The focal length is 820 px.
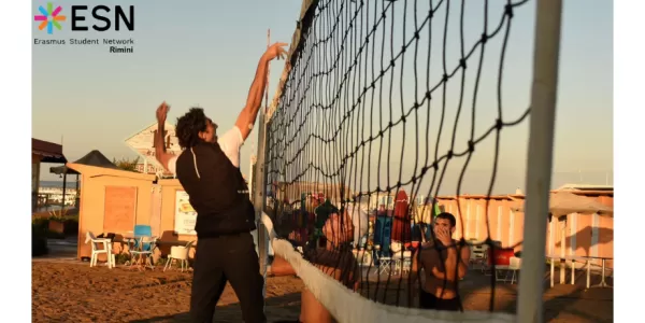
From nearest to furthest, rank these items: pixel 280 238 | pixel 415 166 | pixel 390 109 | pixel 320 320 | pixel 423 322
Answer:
pixel 423 322 < pixel 415 166 < pixel 390 109 < pixel 320 320 < pixel 280 238

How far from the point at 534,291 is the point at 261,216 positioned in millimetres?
4839

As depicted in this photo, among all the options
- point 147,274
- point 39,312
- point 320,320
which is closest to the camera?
point 320,320

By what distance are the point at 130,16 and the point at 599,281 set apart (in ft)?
27.8

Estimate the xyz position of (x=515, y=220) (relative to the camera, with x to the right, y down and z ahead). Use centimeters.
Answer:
(391, 119, 1659)

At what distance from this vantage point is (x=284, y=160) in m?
6.46

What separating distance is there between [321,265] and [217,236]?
0.48 metres

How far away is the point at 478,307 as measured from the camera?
8.16 meters

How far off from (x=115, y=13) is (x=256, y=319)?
540cm

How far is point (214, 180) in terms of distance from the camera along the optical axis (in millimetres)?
3328

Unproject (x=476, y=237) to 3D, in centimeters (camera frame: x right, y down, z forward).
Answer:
(365, 179, 1939)

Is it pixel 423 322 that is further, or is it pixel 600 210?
pixel 600 210

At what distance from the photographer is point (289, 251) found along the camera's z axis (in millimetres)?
4121

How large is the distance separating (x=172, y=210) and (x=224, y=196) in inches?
404

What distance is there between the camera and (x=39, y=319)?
7.45 m

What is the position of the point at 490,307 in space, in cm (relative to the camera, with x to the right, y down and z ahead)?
(33, 29, 161)

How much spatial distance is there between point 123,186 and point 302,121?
8.36 meters

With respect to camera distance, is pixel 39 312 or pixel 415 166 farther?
pixel 39 312

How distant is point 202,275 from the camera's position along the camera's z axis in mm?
3395

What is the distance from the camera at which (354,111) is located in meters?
3.67

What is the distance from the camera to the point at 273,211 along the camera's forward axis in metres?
6.60

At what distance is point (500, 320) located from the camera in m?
1.36

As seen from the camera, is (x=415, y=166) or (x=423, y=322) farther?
(x=415, y=166)
